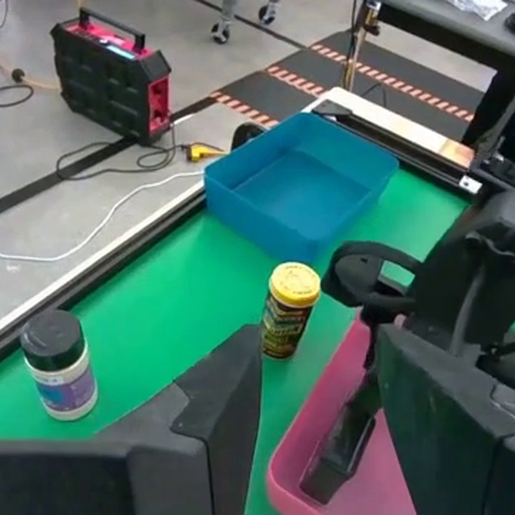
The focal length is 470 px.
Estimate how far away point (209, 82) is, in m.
2.67
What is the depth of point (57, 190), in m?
1.84
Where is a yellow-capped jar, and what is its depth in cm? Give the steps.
Position in the image: (289, 308)
Edge pixels: (265, 307), (311, 314)
Size in pixels = sqrt((311 - 265)**2 + (314 - 307)**2) = 47 px
Physical size ~ 4.5 cm
Distance from the camera = focal length * physical size / size in pixels = 470 * 4.5 / 47 = 45.0 cm
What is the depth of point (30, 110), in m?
2.17
